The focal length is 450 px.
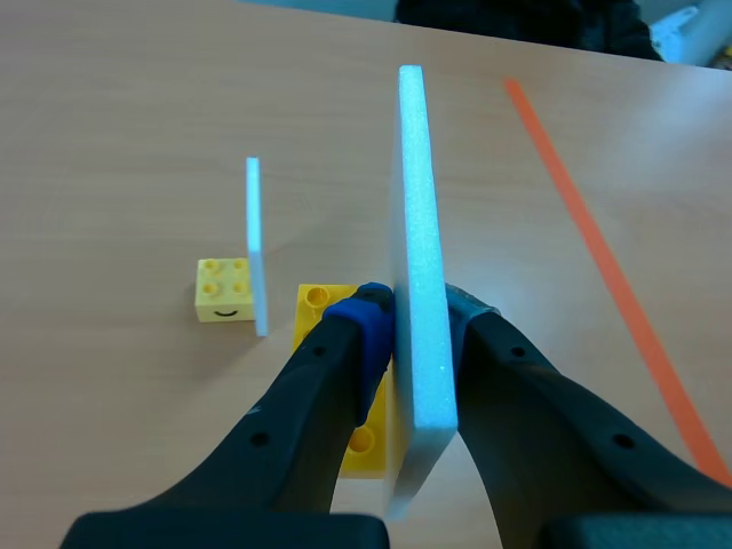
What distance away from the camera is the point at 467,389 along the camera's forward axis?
103 mm

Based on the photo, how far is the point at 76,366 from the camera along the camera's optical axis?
0.231 m

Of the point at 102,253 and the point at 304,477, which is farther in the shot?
the point at 102,253

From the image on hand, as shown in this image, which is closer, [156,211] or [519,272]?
[156,211]

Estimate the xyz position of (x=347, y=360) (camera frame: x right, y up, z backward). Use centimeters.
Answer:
(-0.5, -1.6, -9.3)

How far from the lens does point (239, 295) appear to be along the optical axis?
24.5 cm

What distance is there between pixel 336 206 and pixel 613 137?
0.983 ft

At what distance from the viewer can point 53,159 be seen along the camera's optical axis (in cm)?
30.2

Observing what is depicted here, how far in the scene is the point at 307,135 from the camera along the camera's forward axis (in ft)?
1.177

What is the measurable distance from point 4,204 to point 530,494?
334 millimetres

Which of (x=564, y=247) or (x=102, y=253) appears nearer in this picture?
(x=102, y=253)

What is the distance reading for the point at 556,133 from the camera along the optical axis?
0.424 m

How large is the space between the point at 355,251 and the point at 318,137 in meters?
0.116

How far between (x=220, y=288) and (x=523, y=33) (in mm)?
787

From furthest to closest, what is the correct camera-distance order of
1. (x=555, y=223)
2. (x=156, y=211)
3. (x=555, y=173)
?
(x=555, y=173) → (x=555, y=223) → (x=156, y=211)

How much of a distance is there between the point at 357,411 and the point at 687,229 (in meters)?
0.394

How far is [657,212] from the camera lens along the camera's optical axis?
0.385 meters

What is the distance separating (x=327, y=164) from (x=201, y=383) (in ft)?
0.621

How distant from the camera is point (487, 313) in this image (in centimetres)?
10.3

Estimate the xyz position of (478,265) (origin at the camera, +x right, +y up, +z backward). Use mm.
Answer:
(76, 12, -315)

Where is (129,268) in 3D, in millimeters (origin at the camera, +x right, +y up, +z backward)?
(-144, 9, -267)

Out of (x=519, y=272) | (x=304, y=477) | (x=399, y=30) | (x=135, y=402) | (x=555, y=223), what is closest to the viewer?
(x=304, y=477)

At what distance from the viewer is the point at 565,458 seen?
6.9 cm
